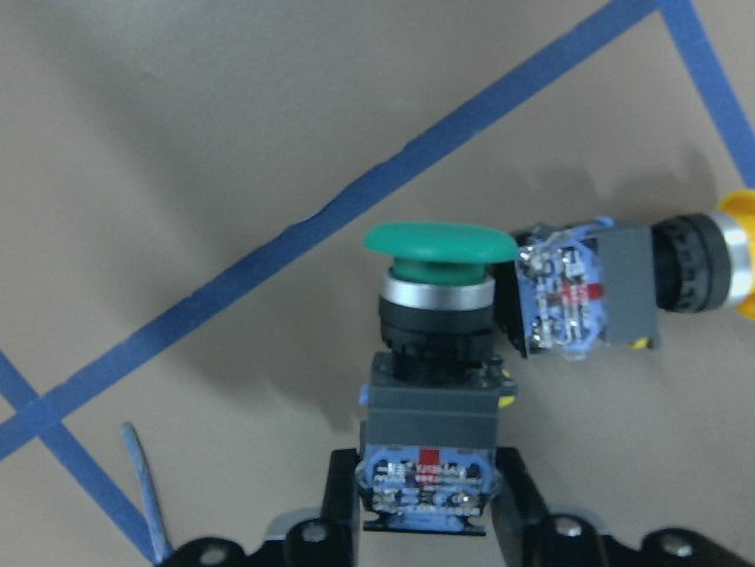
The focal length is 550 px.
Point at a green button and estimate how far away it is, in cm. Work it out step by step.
Location: (433, 253)
Opposite edges: (377, 252), (515, 256)
Size in pixels = √((515 - 377)² + (256 - 252)²) = 138 px
Physical size ≈ 3.4 cm
Distance = focal length · physical size / size in pixels = 550 · 3.4 / 138 = 13.6 cm
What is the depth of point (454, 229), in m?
0.14
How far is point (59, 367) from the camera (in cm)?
17.8
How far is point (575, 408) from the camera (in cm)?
18.9
